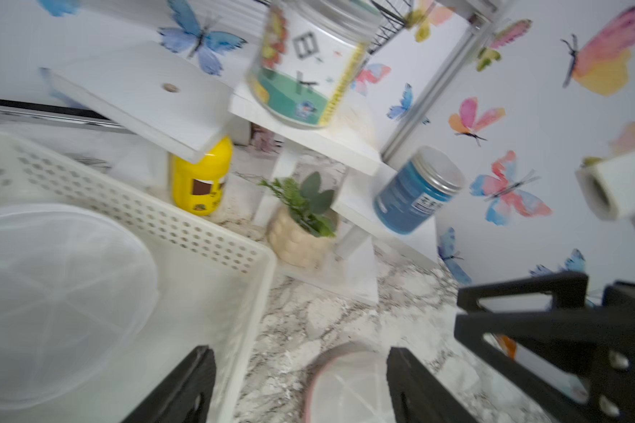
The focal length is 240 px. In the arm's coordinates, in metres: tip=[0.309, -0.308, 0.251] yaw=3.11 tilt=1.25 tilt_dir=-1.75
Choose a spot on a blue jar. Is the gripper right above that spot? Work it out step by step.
Blue jar: pixel (415, 190)
Where the gripper would land: (221, 411)
Offset right in the image ~ 0.143 m
Offset up in the image ~ 0.174 m
Image right, in the arm's axes = (cos(yaw), sin(yaw)) = (cos(3.11), sin(3.11)) = (-1.000, 0.032)
Image up, in the arm's axes = (-sin(yaw), cos(yaw)) = (-0.032, -1.000)
Move = offset right * image right + offset up * image up = 0.143 * (-1.000, 0.032) + 0.174 * (-0.032, -1.000) = (-0.149, -0.169) m
Target = tip + move = (0.309, -0.308) + (-0.149, -0.169) = (0.160, -0.477) m
Distance to move = sqrt((-0.149)**2 + (-0.169)**2) = 0.225 m
Lined up (within 0.02 m)? 0.225 >= 0.02, so no
